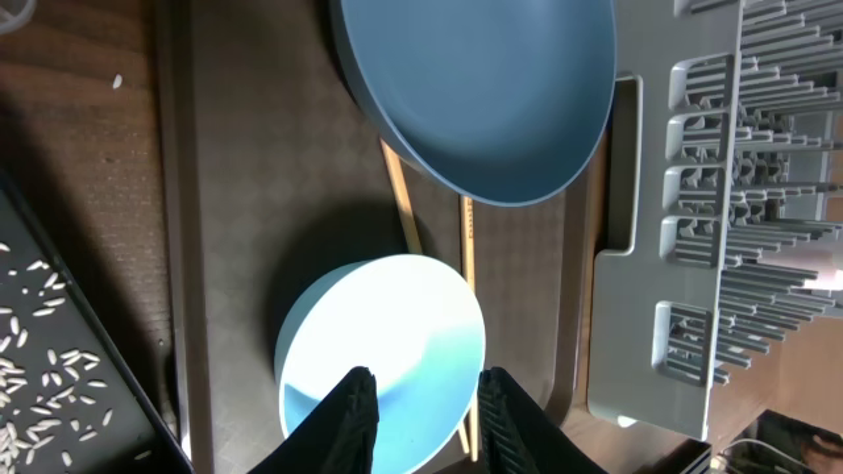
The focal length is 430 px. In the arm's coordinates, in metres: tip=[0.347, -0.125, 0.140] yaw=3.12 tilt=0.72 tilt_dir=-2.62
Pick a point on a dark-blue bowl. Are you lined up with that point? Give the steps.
Dark-blue bowl: pixel (481, 74)
Spot straight below the gripper: (244, 280)
Gap right in the picture ≈ 0.152 m
Gap up in the picture ≈ 0.122 m
Picture right, in the arm's axes = (cos(yaw), sin(yaw)) = (cos(3.12), sin(3.12)) = (-1.000, 0.022)
Picture up, in the arm's axes = (-sin(yaw), cos(yaw)) = (-0.022, -1.000)
Move = gap right × picture right + gap up × picture up = 0.152 × (-1.000, 0.022) + 0.122 × (-0.022, -1.000) = (-0.155, -0.119) m
New position = tip + move = (0.347, -0.125) + (-0.155, -0.119) = (0.192, -0.244) m
Length of the move = √((-0.155)² + (-0.119)²) = 0.195 m
Lined up (within 0.02 m)? 0.195 ≥ 0.02, so no
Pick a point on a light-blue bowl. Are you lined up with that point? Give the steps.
Light-blue bowl: pixel (385, 316)
Spot straight below the gripper: (244, 280)
Gap right in the picture ≈ 0.079 m
Gap up in the picture ≈ -0.030 m
Picture right, in the arm's axes = (cos(yaw), sin(yaw)) = (cos(3.12), sin(3.12)) = (-1.000, 0.022)
Picture up, in the arm's axes = (-sin(yaw), cos(yaw)) = (-0.022, -1.000)
Move = gap right × picture right + gap up × picture up = 0.079 × (-1.000, 0.022) + (-0.030) × (-0.022, -1.000) = (-0.078, 0.032) m
New position = tip + move = (0.347, -0.125) + (-0.078, 0.032) = (0.269, -0.093) m
Length of the move = √((-0.078)² + 0.032²) = 0.084 m
Lined up (within 0.02 m)? 0.084 ≥ 0.02, so no
